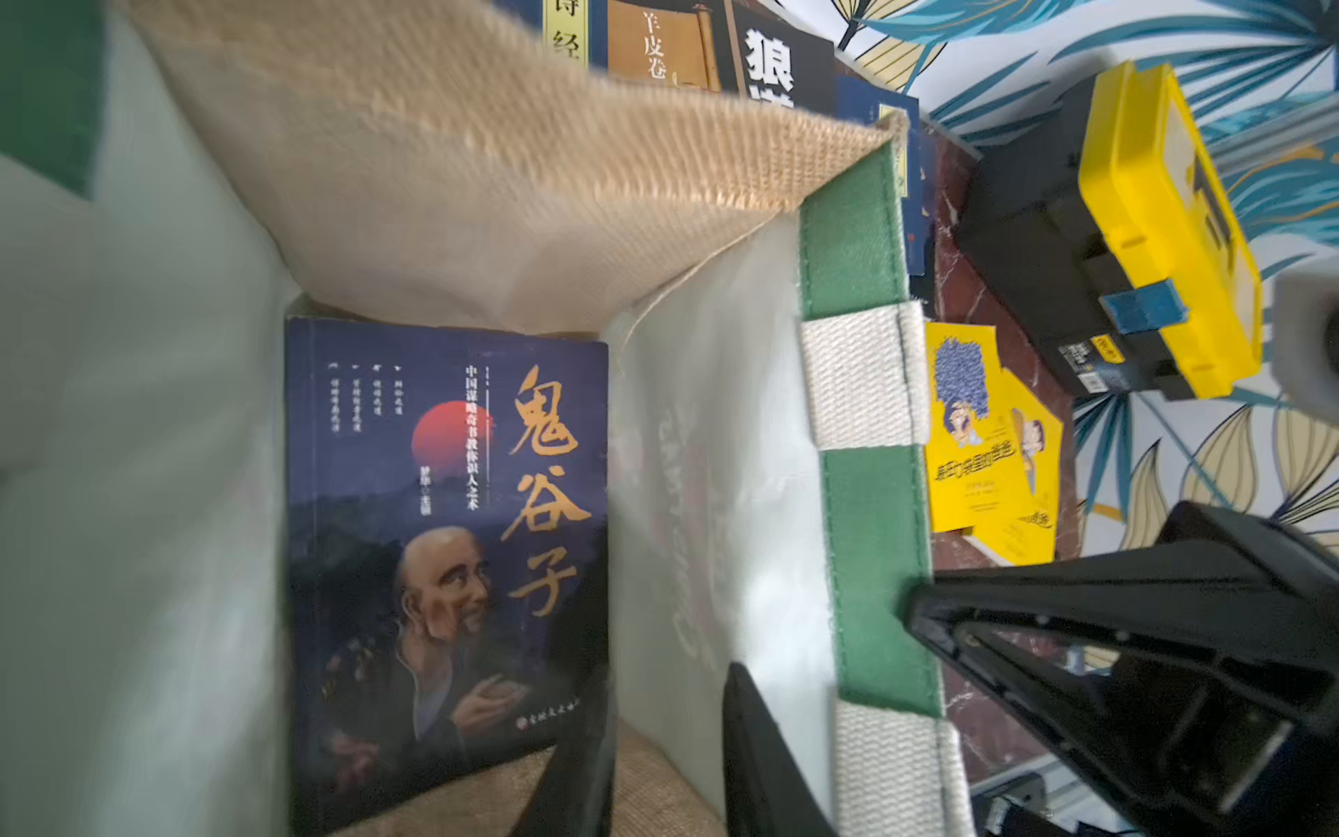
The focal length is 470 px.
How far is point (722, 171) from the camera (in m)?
0.12
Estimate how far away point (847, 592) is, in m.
0.15
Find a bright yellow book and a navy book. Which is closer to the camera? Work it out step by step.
Bright yellow book: at (973, 463), depth ≈ 52.1 cm
Navy book: at (448, 431), depth ≈ 23.1 cm
Compare the depths: 23.1 < 52.1
Answer: navy book
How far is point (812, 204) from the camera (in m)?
0.14
